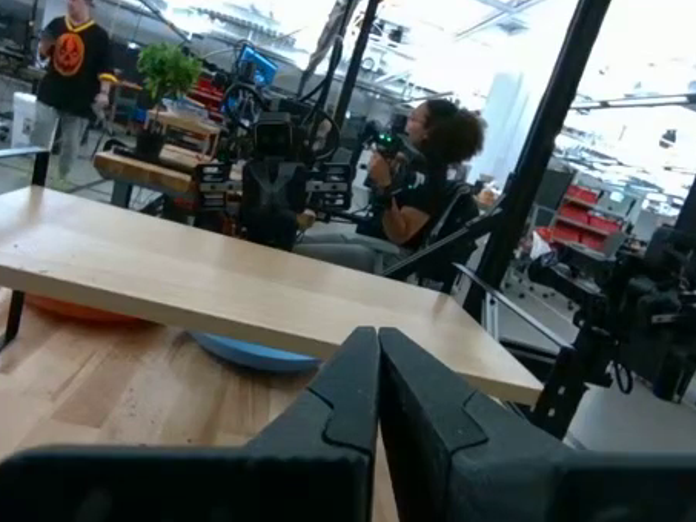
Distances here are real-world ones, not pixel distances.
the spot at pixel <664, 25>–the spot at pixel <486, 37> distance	1.1 metres
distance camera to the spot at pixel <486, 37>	3.4 metres
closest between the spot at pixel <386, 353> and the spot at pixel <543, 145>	the spot at pixel <386, 353>
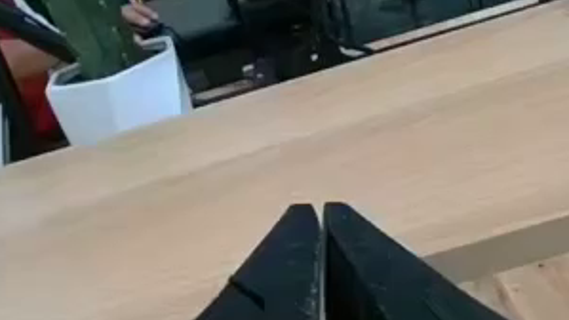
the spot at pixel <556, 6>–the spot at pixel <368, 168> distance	0.2 metres
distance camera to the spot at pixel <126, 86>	0.6 metres
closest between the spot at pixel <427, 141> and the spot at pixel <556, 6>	the spot at pixel <427, 141>
